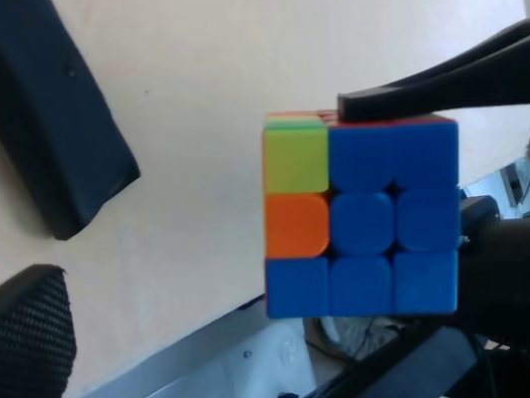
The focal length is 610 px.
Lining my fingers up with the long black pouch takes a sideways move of 14.9 centimeters to the left.
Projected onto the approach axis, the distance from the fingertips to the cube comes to 3.6 centimeters.
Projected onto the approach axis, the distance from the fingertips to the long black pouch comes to 25.2 centimeters.
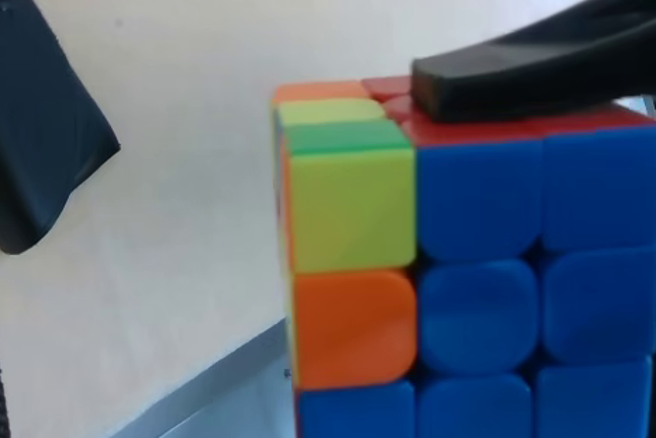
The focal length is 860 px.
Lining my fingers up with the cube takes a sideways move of 2.1 centimeters to the right.
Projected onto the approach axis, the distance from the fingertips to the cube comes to 1.2 centimeters.
